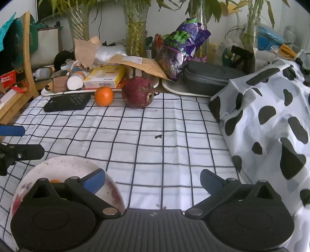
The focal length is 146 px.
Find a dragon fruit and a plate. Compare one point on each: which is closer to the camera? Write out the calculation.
Dragon fruit: at (139, 92), depth ≈ 30.1 cm
Plate: at (64, 166), depth ≈ 20.4 cm
Depths: 20.4 < 30.1
Answer: plate
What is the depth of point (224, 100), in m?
0.317
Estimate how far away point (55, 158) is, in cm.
19.9
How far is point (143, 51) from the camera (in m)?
0.454
